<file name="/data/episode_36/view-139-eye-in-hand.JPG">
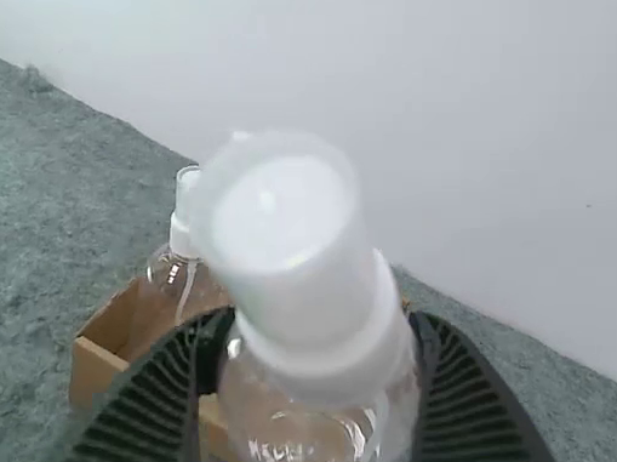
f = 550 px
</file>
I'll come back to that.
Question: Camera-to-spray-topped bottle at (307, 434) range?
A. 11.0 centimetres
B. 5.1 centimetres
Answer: A.

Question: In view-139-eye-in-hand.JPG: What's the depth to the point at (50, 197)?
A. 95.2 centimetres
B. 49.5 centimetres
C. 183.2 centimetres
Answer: B.

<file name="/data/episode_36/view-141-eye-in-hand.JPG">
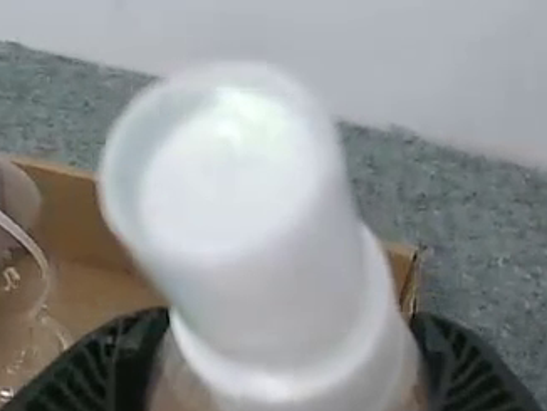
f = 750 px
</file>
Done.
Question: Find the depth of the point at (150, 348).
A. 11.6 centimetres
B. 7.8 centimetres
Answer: A.

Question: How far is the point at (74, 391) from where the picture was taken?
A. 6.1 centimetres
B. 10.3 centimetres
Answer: B.

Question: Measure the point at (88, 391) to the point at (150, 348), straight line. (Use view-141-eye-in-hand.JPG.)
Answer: 1.5 centimetres.

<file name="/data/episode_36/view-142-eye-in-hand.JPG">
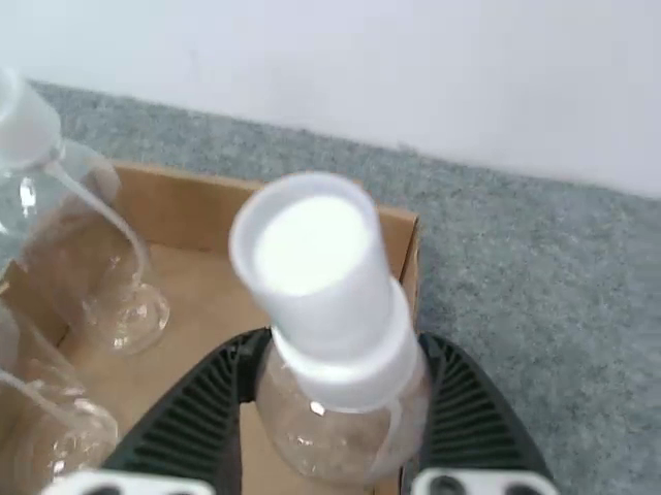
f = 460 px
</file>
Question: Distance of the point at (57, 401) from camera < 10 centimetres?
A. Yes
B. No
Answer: B.

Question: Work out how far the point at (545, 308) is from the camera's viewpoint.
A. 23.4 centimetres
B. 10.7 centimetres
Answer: A.

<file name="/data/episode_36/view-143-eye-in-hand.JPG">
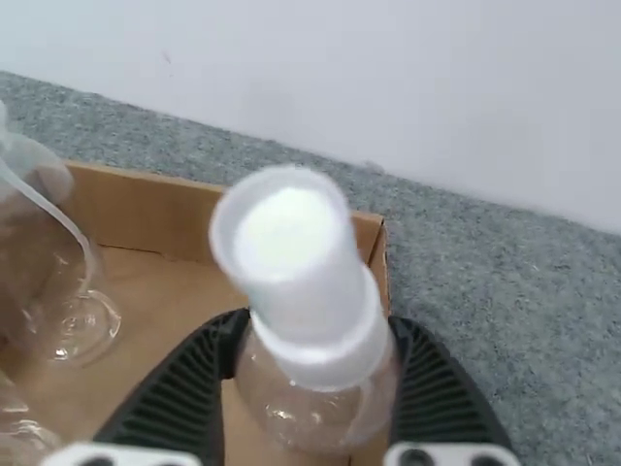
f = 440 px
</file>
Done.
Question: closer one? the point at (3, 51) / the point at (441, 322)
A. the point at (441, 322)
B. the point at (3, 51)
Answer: A.

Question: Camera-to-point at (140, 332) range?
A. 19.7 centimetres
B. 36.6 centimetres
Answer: A.

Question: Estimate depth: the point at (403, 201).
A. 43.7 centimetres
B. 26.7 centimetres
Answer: B.

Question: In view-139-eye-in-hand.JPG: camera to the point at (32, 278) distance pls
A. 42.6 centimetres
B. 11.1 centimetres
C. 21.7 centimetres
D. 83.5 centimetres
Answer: A.

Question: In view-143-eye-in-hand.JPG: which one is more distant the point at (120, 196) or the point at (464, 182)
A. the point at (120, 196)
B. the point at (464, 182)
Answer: B.

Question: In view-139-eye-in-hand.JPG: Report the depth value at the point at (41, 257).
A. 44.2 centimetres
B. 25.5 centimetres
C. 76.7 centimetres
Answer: A.

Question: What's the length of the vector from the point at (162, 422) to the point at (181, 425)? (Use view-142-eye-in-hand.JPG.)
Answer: 0.3 centimetres.

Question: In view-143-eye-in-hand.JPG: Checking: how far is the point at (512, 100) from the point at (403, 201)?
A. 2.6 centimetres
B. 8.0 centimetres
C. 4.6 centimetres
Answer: B.

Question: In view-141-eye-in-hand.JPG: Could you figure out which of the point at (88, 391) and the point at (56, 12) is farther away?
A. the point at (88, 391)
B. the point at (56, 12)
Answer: B.

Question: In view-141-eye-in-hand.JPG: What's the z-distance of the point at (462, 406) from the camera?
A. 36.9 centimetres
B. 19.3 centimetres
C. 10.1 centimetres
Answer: C.

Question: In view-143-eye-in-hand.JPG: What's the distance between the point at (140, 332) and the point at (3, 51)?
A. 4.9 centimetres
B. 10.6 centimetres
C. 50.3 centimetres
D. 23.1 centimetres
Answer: D.

